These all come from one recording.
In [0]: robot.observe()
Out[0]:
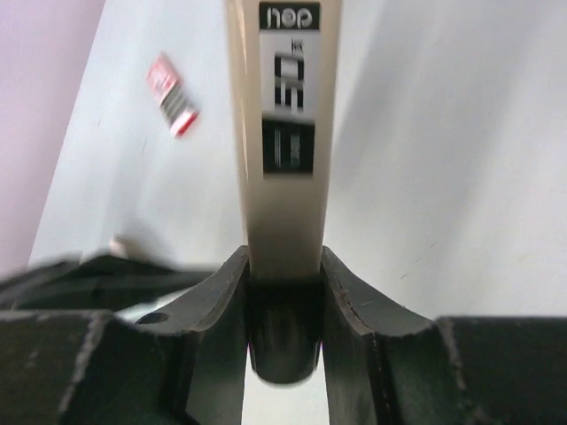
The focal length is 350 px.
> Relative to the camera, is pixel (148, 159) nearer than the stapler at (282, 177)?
no
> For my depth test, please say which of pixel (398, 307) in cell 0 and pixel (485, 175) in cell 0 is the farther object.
pixel (485, 175) in cell 0
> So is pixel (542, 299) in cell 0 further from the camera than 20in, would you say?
no
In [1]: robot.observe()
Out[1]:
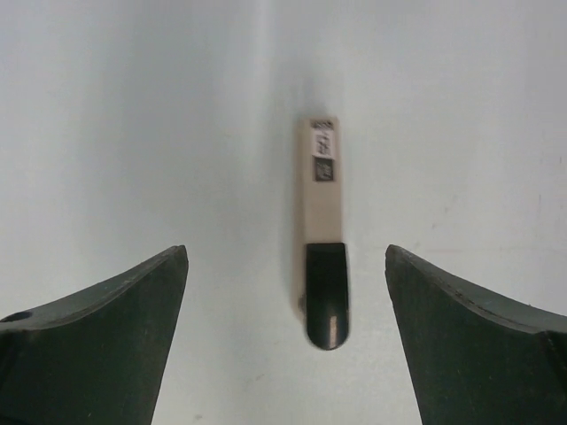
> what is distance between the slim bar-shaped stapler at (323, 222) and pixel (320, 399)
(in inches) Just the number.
6
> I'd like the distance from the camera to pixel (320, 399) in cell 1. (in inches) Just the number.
11
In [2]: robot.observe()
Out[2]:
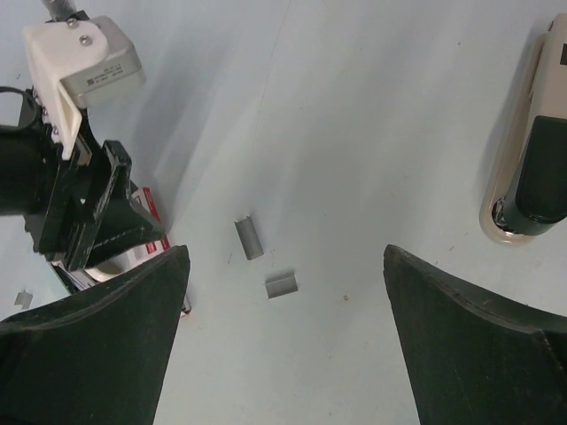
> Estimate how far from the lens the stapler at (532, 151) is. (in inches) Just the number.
8
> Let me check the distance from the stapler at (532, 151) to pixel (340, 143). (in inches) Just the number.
5
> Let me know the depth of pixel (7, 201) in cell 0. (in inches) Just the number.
24
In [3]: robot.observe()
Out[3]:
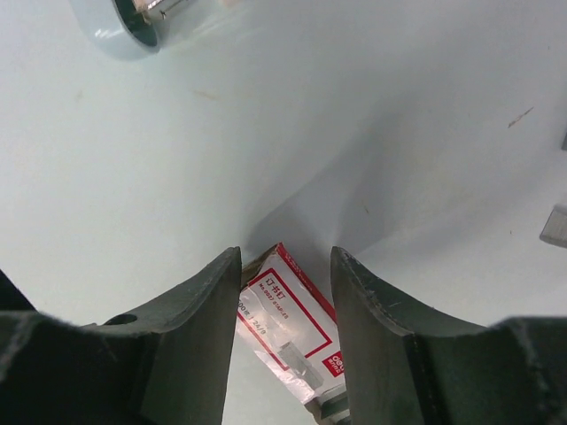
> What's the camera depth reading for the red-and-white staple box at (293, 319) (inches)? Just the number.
6
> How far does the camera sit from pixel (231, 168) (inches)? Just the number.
6
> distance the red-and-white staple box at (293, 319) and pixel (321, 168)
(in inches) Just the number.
3
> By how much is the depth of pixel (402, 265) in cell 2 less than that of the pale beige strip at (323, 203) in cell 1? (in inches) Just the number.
3
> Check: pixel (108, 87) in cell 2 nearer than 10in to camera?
yes
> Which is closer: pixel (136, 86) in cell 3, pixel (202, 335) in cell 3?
pixel (202, 335) in cell 3
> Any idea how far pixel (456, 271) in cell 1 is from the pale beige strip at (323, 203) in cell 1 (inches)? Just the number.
5
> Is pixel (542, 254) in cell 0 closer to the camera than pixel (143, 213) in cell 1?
yes
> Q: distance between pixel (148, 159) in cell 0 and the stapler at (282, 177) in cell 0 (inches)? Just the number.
16
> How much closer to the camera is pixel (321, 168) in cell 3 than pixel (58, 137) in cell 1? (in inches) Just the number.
4
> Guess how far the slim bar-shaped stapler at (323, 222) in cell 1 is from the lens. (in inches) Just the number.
8
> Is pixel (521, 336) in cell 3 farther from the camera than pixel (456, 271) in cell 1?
no
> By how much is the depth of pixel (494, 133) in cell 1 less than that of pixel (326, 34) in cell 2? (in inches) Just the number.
2
